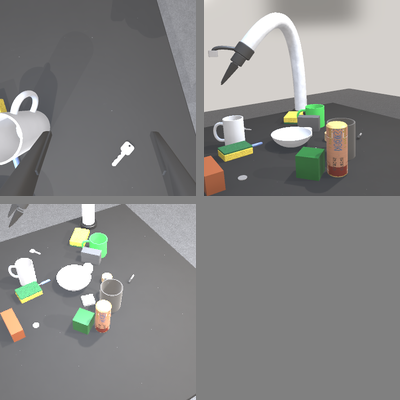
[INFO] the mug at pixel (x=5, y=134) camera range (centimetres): 26.7
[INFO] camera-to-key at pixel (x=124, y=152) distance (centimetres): 29.1
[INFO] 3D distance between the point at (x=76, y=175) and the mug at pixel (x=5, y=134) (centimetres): 14.9
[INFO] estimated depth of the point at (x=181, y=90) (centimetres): 29.4
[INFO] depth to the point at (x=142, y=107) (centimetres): 29.6
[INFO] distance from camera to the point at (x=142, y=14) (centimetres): 30.5
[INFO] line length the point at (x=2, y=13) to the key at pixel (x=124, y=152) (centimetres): 36.7
